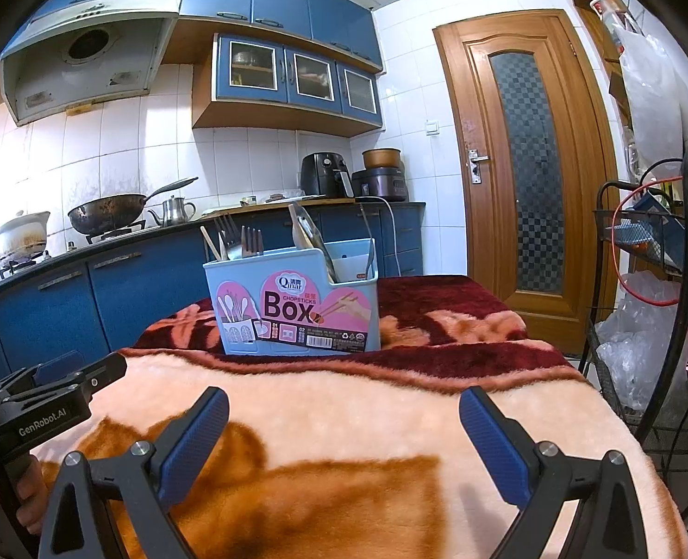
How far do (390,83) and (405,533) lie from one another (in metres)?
2.011

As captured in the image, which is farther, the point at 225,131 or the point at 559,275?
the point at 225,131

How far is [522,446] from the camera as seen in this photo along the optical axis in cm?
6.1

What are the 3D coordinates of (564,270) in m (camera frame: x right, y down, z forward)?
(1.069, -0.075, 1.075)

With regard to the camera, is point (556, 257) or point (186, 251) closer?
point (186, 251)

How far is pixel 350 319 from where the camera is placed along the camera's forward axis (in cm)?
27.9

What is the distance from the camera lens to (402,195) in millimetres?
1561

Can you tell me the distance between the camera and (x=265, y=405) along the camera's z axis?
20.4 cm

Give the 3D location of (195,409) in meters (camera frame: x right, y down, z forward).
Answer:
(-0.052, 0.044, 0.081)

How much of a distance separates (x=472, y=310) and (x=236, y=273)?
30.0 centimetres

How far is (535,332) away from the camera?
1.214 meters

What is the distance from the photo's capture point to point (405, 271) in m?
1.550

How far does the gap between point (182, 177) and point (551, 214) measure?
1753 millimetres

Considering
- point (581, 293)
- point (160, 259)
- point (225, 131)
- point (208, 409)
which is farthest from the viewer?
point (225, 131)

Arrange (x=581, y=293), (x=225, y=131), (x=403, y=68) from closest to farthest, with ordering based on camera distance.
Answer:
(x=581, y=293) → (x=225, y=131) → (x=403, y=68)

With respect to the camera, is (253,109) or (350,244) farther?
(253,109)

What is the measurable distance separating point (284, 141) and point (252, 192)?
391 millimetres

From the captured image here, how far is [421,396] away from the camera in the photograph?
0.642ft

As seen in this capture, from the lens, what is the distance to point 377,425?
0.171m

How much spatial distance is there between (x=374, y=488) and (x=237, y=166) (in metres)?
1.505

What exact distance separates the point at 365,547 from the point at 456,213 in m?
1.606

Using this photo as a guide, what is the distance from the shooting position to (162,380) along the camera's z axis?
9.59 inches

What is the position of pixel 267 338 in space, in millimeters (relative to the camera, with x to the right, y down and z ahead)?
(-82, 62, 291)
